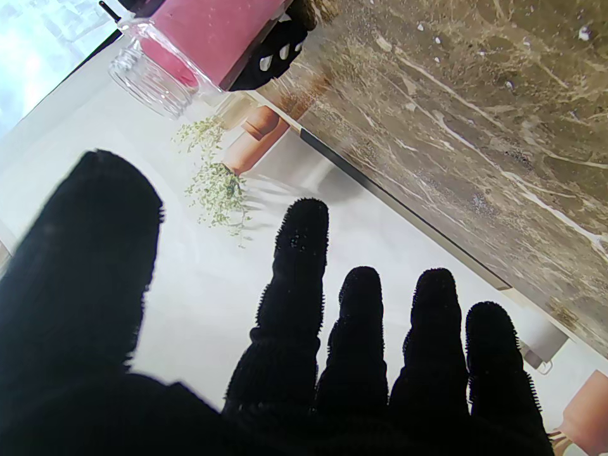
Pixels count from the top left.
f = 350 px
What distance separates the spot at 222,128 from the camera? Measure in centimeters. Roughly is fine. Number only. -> 82
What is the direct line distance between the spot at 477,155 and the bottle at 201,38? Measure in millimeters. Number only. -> 201
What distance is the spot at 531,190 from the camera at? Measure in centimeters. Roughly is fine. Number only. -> 23
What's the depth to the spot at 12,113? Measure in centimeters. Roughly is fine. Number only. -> 181
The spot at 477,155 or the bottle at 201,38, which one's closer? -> bottle at 201,38
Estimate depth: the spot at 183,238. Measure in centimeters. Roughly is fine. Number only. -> 75
